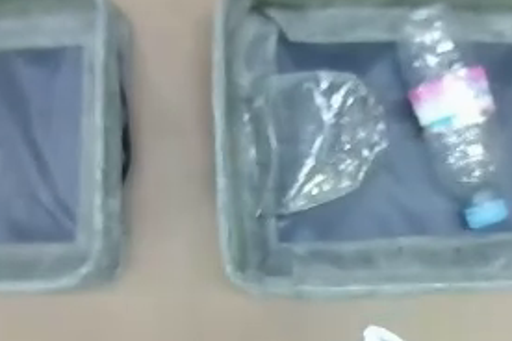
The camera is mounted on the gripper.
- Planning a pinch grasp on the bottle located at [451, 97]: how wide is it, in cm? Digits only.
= 5.5
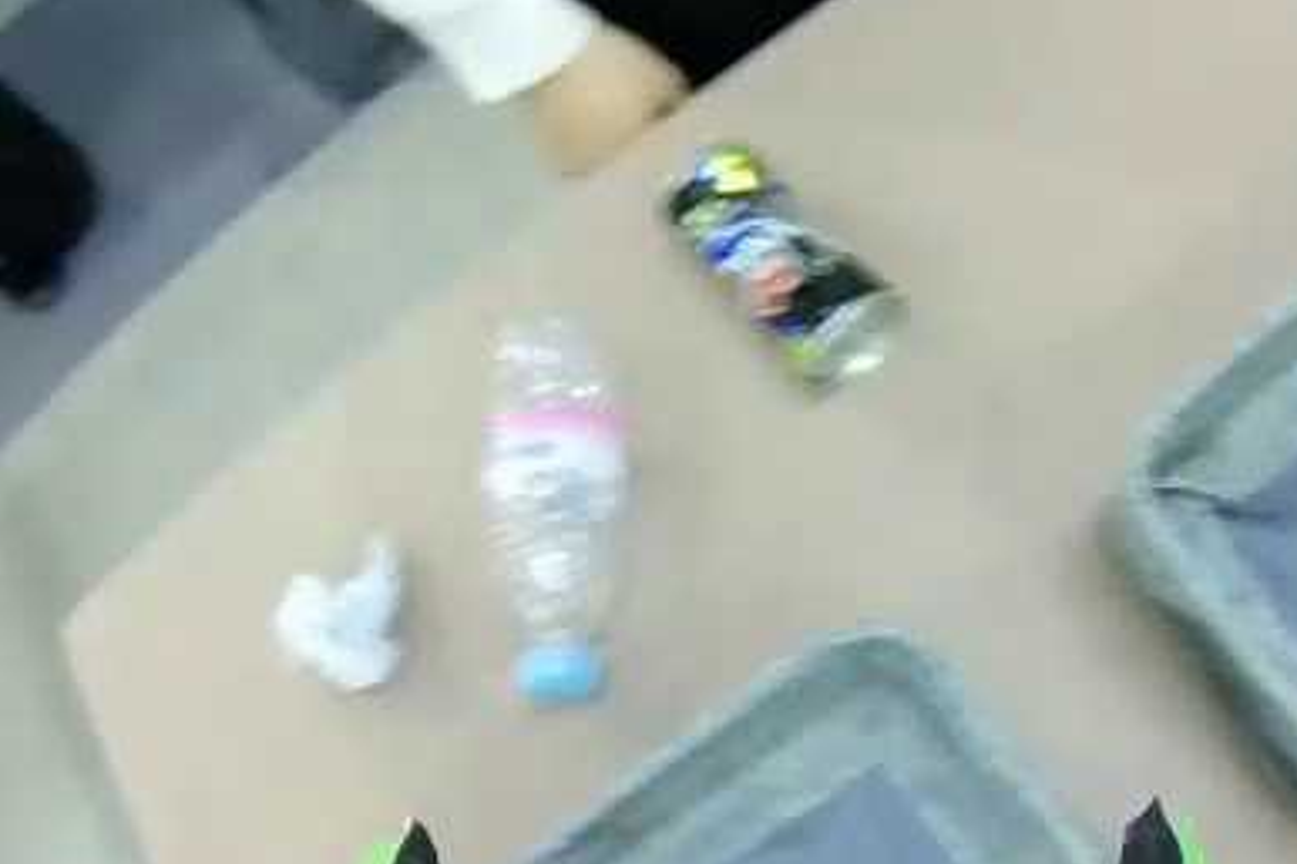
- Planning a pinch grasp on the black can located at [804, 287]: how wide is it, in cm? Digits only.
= 4.4
